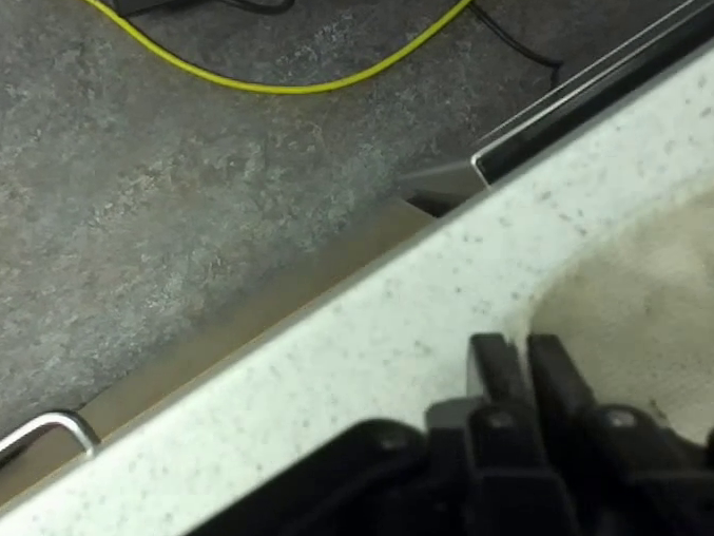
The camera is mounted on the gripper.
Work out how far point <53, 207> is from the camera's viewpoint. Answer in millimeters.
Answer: 1106 millimeters
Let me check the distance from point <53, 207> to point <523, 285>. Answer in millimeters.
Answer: 1031 millimeters
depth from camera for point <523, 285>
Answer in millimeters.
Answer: 193 millimeters
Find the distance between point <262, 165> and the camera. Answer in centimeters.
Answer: 108.5 centimeters
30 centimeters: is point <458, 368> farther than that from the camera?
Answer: no
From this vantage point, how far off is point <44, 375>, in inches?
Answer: 44.7 inches
